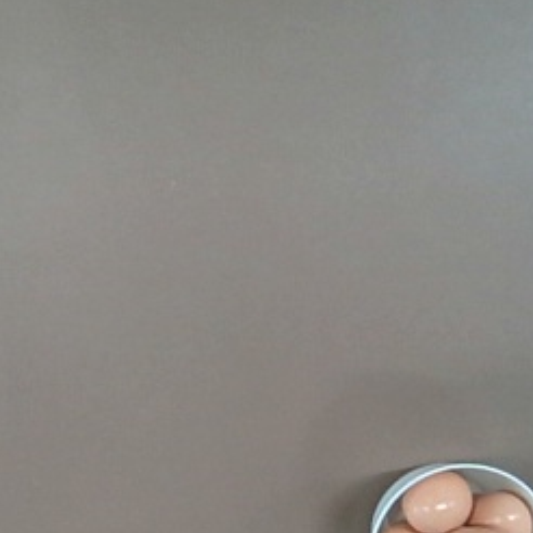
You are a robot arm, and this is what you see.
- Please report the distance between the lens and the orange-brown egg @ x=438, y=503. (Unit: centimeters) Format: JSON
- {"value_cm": 52.5}
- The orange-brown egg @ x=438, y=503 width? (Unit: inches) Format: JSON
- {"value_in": 1.7}
